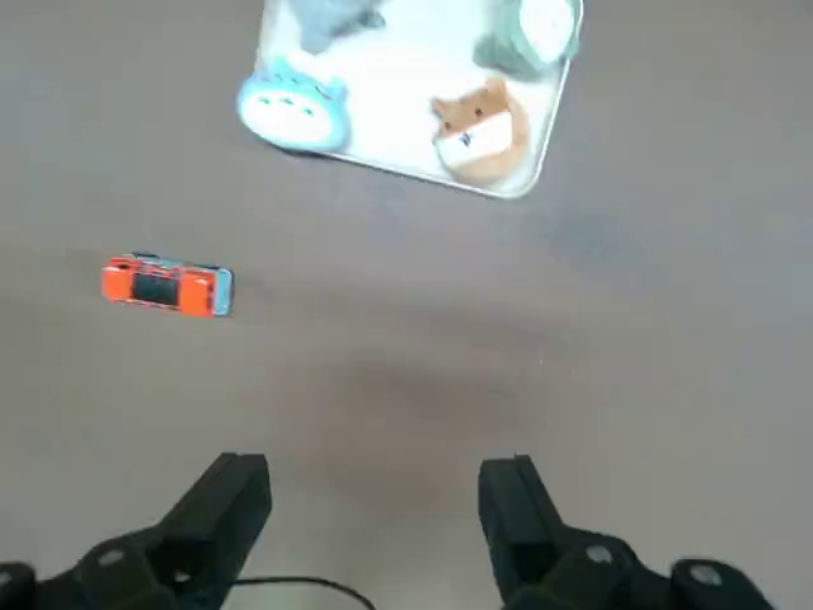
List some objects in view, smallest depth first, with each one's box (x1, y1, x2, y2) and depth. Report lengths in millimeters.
brown plush toy: [432, 78, 528, 183], 442 mm
green plush toy: [474, 0, 581, 79], 445 mm
blue plush toy: [238, 58, 349, 152], 458 mm
orange toy car: [102, 253, 232, 316], 497 mm
white tray: [257, 0, 570, 198], 501 mm

